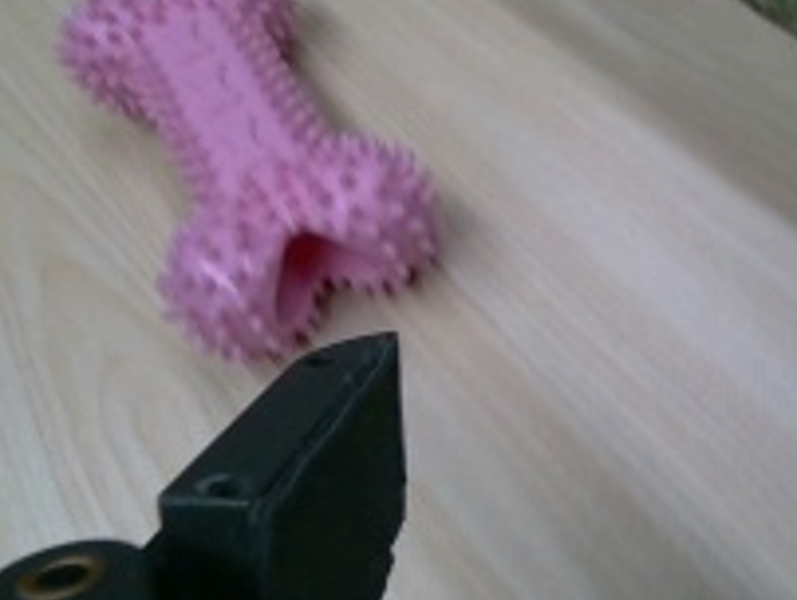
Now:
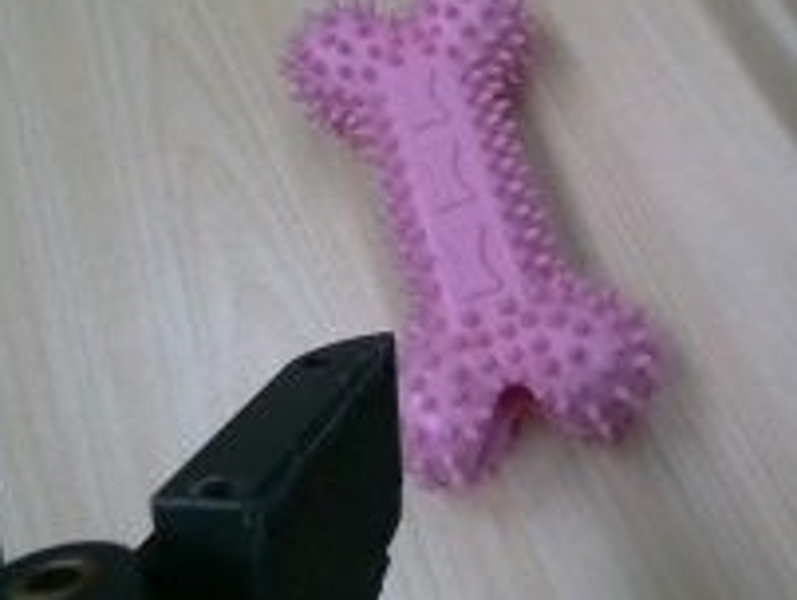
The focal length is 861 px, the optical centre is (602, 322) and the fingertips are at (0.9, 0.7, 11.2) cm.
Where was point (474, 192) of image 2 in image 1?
[241, 93]
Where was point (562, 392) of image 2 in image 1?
[339, 219]
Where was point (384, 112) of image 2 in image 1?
[152, 58]
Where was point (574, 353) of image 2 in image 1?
[347, 186]
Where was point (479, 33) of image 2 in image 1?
out of view
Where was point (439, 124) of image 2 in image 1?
[205, 55]
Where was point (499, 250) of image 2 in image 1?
[268, 129]
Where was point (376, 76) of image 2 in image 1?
[142, 34]
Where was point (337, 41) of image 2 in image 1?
[102, 13]
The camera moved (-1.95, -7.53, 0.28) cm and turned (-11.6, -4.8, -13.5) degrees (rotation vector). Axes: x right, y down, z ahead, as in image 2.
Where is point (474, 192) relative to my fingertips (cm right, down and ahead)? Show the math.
Same point in image 1: (241, 93)
Lens distortion: small
Without the rotation = (241, 93) rotated by (11.6, 4.8, 13.5) degrees = (383, -173)
Disparity in y = -173 - 192 = -365 px
Pixels from centre = -173 - 322 = -495 px
Depth = (focal length * move down - pixels from centre * move ahead) / disparity = (861 * (-7.53) - (-495) * 0.28) / (-365) = (-6483.33 - (-138.6)) / (-365) = -6344.73 / (-365) = 17.4 cm
Right of the camera = (x - centre x) * depth / focal length = (474 - 602) * 17.4 / 861 = -2.6 cm
Down from the camera = (y - centre y) * depth / focal length = (192 - 322) * 17.4 / 861 = -2.6 cm
From the fingertips = (right, down, depth) - fingertips = (-2.6, -2.6, 17.4) - (0.9, 0.7, 11.2) = (-3.5, -3.3, 6.2) cm
Would the fingertips close on that exact spot? no
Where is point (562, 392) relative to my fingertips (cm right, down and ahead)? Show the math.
Same point in image 1: (339, 219)
Lens distortion: small
Without the rotation = (339, 219) rotated by (11.6, 4.8, 13.5) degrees = (457, -12)
Disparity in y = -12 - 392 = -404 px
Pixels from centre = -12 - 322 = -334 px
Depth = (focal length * move down - pixels from centre * move ahead) / disparity = (861 * (-7.53) - (-334) * 0.28) / (-404) = (-6483.33 - (-93.52)) / (-404) = -6389.81 / (-404) = 15.8 cm
Right of the camera = (x - centre x) * depth / focal length = (562 - 602) * 15.8 / 861 = -0.7 cm
Down from the camera = (y - centre y) * depth / focal length = (392 - 322) * 15.8 / 861 = 1.3 cm
From the fingertips = (right, down, depth) - fingertips = (-0.7, 1.3, 15.8) - (0.9, 0.7, 11.2) = (-1.6, 0.6, 4.6) cm
Would the fingertips close on that exact spot? no
